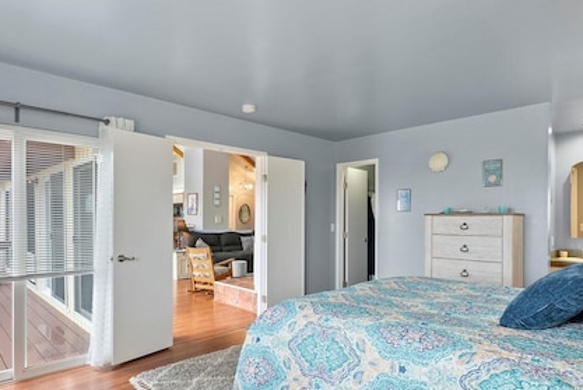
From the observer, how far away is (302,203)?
5.21 m

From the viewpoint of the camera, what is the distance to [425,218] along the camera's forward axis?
170 inches

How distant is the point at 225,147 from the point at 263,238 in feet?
4.00

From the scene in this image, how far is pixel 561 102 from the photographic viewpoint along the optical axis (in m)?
3.82

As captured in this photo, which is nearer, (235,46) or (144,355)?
(235,46)

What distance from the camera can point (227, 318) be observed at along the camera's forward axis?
4.78m

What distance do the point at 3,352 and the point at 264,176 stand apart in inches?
123

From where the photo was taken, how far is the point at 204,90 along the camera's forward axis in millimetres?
3569

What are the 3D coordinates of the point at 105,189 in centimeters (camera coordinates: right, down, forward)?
(-160, -4, 325)

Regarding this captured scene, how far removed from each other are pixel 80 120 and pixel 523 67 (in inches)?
143

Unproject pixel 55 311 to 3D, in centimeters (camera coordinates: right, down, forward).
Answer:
(-205, 101, 320)

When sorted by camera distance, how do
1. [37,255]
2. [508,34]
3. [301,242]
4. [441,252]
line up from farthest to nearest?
[301,242] → [441,252] → [37,255] → [508,34]

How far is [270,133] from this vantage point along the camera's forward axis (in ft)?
16.6

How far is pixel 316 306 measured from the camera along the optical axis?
2.02 metres

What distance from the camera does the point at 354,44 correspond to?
266 cm

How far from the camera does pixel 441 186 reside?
4.64 m

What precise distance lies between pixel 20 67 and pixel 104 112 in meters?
0.67

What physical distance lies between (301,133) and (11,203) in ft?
11.5

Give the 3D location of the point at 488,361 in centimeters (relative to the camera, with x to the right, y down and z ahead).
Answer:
(72, 61, 137)

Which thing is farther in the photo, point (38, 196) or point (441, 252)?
point (441, 252)

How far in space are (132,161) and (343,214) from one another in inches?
130

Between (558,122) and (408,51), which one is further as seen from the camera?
(558,122)

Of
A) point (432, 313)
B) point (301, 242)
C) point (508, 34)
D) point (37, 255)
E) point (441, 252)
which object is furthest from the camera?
point (301, 242)
